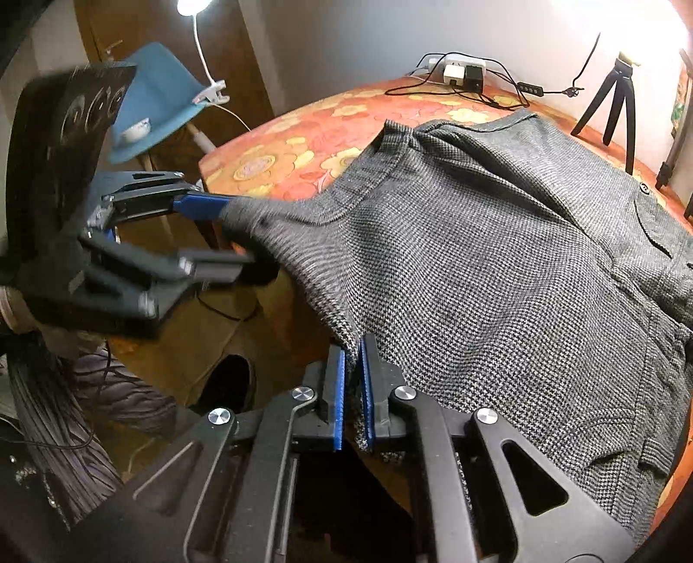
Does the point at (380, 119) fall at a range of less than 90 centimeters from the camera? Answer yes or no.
Yes.
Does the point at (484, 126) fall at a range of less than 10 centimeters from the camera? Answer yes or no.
No.
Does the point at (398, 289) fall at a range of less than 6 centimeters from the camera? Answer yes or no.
No.
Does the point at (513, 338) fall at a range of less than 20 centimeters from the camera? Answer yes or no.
Yes.
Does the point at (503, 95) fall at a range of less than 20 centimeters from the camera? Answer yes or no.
No.
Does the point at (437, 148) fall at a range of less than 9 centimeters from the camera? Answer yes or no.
No.
